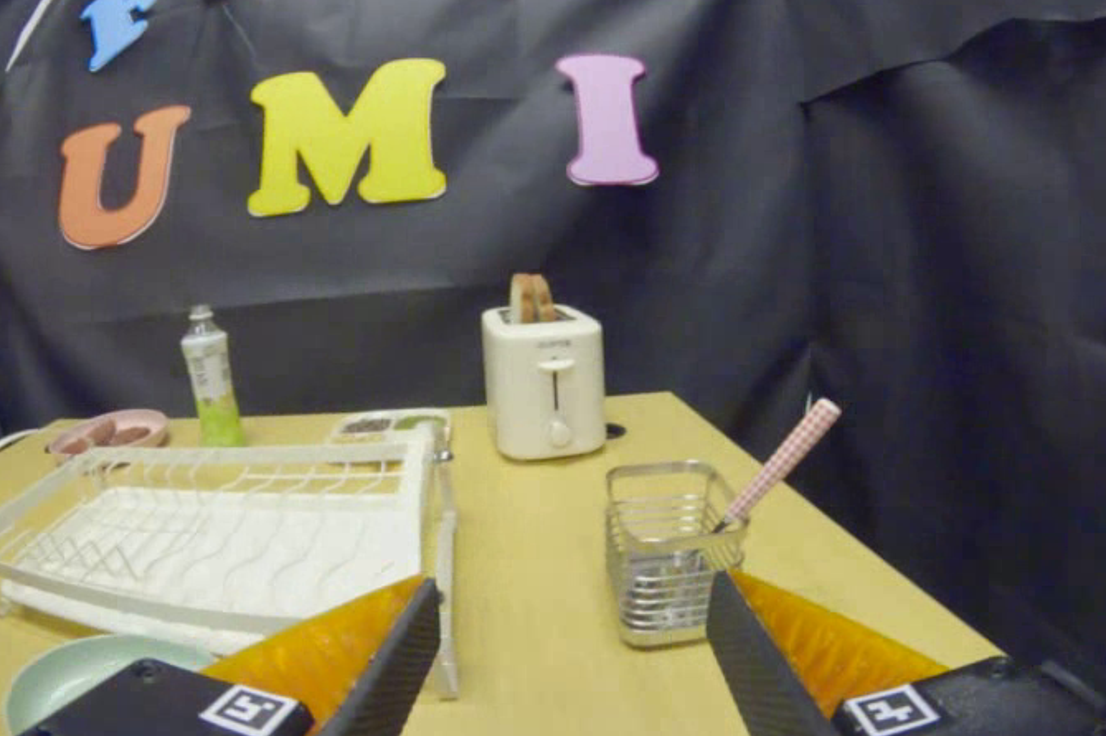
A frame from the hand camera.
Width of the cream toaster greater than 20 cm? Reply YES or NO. NO
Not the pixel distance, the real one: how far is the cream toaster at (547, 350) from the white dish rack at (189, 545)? approx. 41.7 cm
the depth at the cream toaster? approx. 55.5 cm
